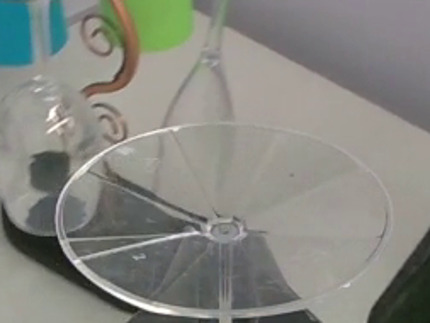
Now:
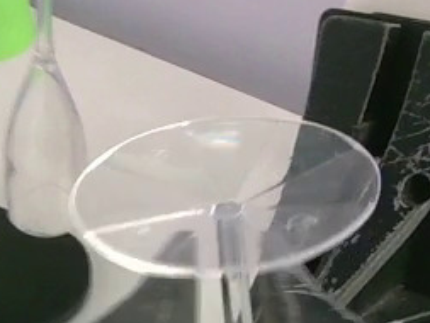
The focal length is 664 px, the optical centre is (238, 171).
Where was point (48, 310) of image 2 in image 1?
hidden
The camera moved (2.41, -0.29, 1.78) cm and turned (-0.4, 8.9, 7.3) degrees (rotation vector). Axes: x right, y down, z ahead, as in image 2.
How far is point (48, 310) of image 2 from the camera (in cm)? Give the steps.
In image 1: hidden, so can't triangulate
Estimated depth ~ 55.7 cm
